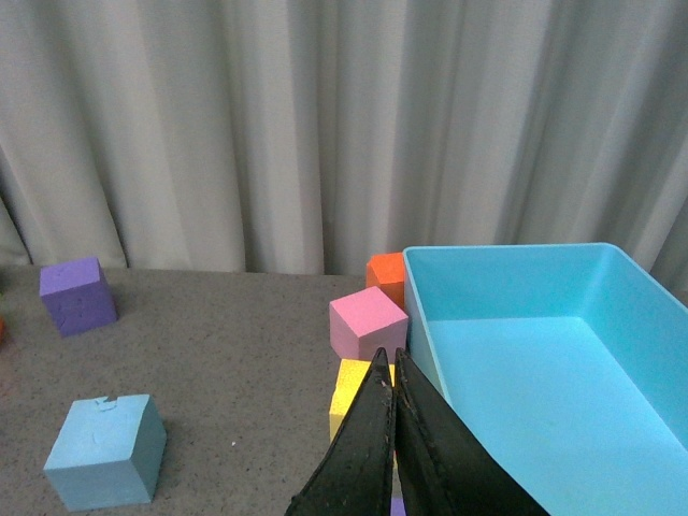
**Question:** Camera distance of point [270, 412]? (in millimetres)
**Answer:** Approximately 403 mm.

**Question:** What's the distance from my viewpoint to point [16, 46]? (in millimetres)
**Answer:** It's about 434 mm away.

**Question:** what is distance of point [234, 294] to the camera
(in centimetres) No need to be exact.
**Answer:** I'd estimate 56 cm.

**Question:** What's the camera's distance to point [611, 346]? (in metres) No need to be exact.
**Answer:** About 0.47 m.

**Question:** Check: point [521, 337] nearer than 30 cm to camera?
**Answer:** No

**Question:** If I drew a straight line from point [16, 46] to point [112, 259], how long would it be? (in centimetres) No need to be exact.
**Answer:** About 27 cm apart.

